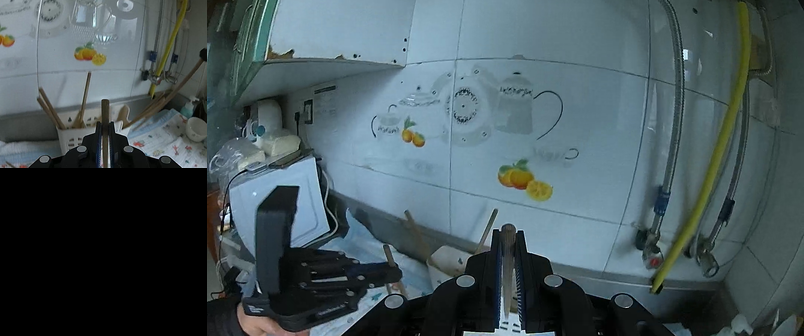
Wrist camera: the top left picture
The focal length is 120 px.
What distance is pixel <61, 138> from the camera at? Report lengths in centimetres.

Depth: 23 centimetres.

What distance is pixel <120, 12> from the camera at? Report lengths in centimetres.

Depth: 33 centimetres.

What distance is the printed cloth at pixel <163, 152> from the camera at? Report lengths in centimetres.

Depth: 33 centimetres.

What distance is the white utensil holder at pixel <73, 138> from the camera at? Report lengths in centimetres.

Depth: 23 centimetres.

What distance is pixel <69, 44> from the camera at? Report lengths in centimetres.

Depth: 30 centimetres.

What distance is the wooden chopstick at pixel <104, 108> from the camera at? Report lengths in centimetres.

Depth: 11 centimetres.

